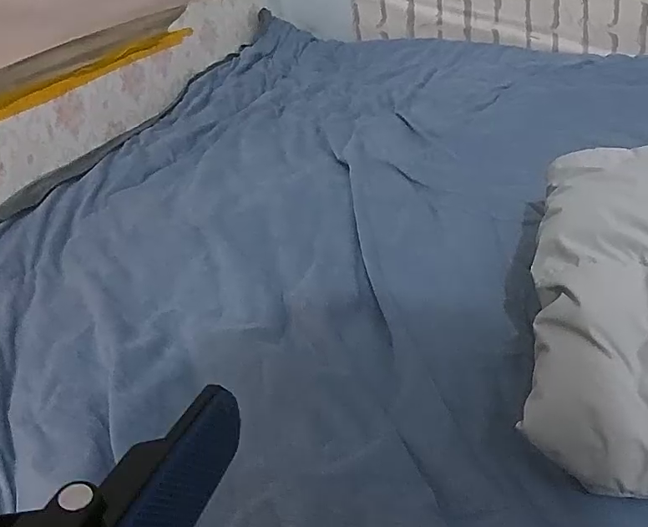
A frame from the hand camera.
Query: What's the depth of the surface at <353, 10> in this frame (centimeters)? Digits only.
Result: 149.6
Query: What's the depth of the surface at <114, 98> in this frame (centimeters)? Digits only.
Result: 96.7
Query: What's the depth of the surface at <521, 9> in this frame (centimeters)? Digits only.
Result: 138.2
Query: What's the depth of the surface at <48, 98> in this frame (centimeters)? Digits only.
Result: 81.2
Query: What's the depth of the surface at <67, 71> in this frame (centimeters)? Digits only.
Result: 85.3
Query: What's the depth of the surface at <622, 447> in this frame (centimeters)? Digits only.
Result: 22.7
